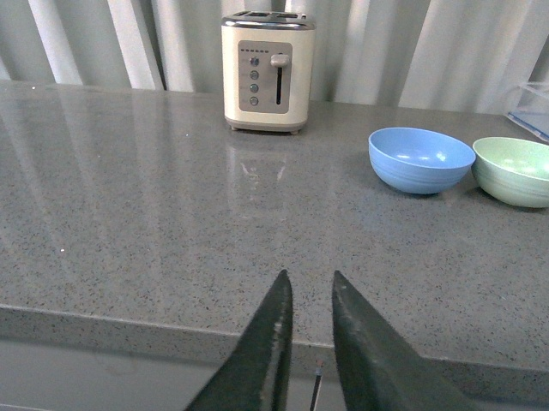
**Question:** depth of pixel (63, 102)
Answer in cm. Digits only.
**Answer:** 75.9

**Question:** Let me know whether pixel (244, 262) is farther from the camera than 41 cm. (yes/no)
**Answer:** no

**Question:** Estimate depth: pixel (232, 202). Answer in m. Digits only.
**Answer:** 0.414

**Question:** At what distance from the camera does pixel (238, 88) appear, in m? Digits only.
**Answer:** 0.556

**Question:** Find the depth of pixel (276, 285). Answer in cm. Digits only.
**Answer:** 9.1

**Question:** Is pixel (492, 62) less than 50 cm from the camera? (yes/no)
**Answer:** no

